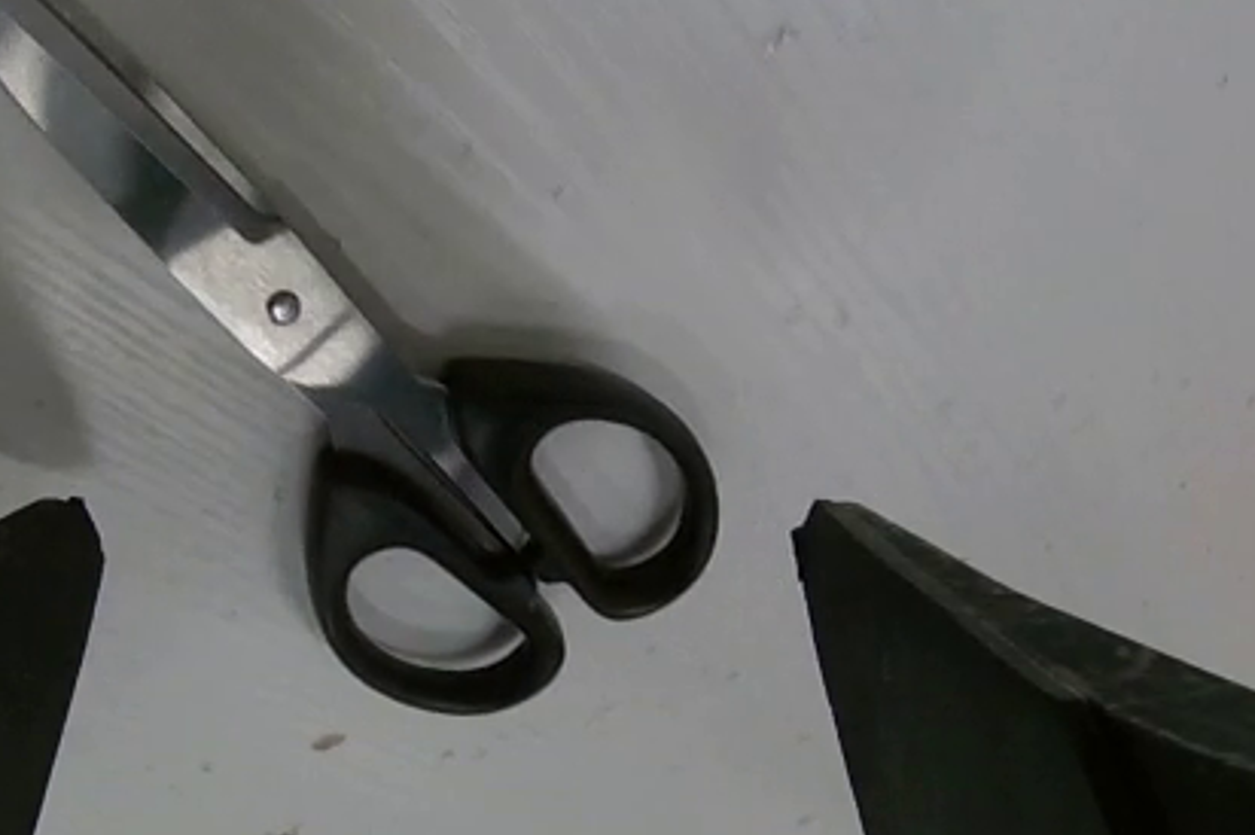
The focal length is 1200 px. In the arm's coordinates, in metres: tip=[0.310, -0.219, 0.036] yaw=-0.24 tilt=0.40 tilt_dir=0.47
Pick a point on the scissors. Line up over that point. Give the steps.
Scissors: at (427, 473)
Going straight down, the gripper lands at: (406, 430)
Offset right in the image ≈ 0.003 m
Offset up in the image ≈ -0.008 m
Image right, in the arm's axes = (cos(yaw), sin(yaw)) = (cos(-0.24), sin(-0.24)) = (0.971, -0.238)
Image up, in the arm's axes = (-sin(yaw), cos(yaw)) = (0.238, 0.971)
Move = offset right · image right + offset up · image up = 0.003 · (0.971, -0.238) + (-0.008) · (0.238, 0.971) = (0.001, -0.008) m
Goal = tip + move = (0.310, -0.219) + (0.001, -0.008) = (0.311, -0.227) m
Distance to move = √(0.001² + (-0.008)²) = 0.008 m
Already lined up (within 0.02 m)? 0.008 < 0.02, so yes
